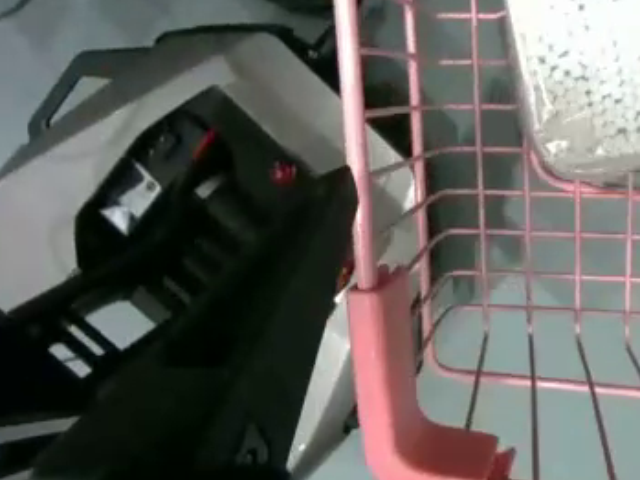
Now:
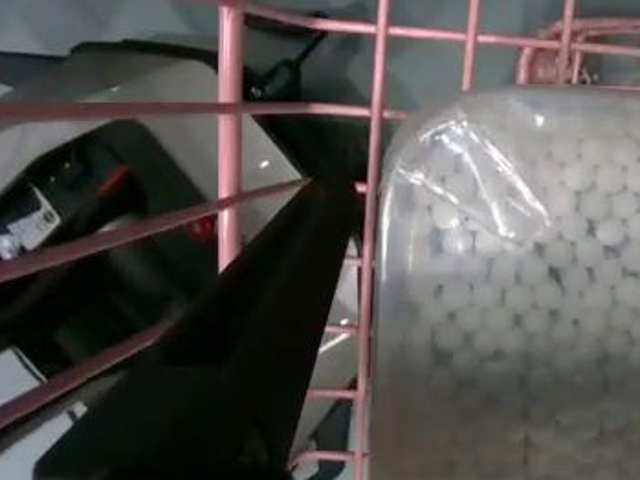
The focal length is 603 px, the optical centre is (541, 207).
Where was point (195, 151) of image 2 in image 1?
[269, 109]
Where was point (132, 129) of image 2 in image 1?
[215, 98]
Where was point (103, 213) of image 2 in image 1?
[196, 176]
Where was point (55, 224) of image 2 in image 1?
[157, 191]
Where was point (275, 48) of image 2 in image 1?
[314, 24]
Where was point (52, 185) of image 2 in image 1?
[151, 158]
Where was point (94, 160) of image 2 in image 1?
[183, 131]
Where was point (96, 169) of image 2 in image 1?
[185, 138]
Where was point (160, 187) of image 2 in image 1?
[243, 145]
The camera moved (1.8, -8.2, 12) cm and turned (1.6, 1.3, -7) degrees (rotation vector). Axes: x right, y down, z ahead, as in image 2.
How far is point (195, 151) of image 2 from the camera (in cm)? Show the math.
Same point in image 1: (269, 109)
Lens distortion: small
Without the rotation = (269, 109) rotated by (-1.6, -1.3, 7) degrees = (267, 92)
Shift in x = 267 - 195 = 72 px
Pixels from centre = 267 - 541 = -274 px
Depth = (focal length * move right - pixels from centre * move ahead) / shift = (603 * 1.8 - (-274) * 12) / 72 = (1085.4 - (-3288)) / 72 = 4373.4 / 72 = 60.7 cm
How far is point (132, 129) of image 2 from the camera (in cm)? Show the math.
Same point in image 1: (215, 98)
Lens distortion: small
Without the rotation = (215, 98) rotated by (-1.6, -1.3, 7) degrees = (214, 74)
Shift in x = 214 - 132 = 82 px
Pixels from centre = 214 - 541 = -327 px
Depth = (focal length * move right - pixels from centre * move ahead) / shift = (603 * 1.8 - (-327) * 12) / 82 = (1085.4 - (-3924)) / 82 = 5009.4 / 82 = 61.1 cm
